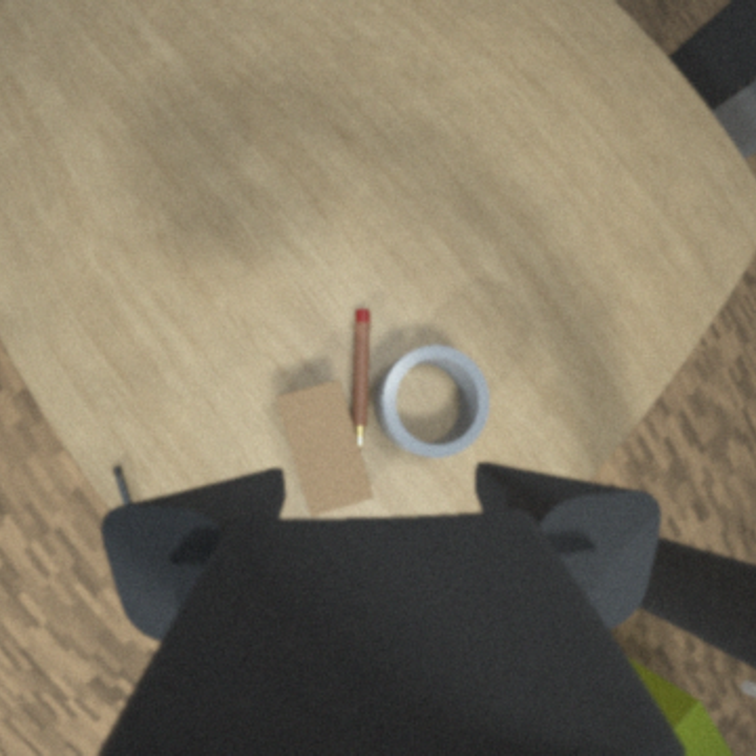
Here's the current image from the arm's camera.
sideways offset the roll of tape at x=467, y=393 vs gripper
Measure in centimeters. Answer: 8.5 cm to the right
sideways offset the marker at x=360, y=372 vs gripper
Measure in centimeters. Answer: 1.5 cm to the left
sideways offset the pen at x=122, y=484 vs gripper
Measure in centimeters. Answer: 23.2 cm to the left
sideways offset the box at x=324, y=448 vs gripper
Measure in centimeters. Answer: 4.3 cm to the left
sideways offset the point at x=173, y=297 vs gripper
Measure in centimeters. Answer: 19.2 cm to the left
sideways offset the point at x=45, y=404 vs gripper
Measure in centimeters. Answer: 32.1 cm to the left
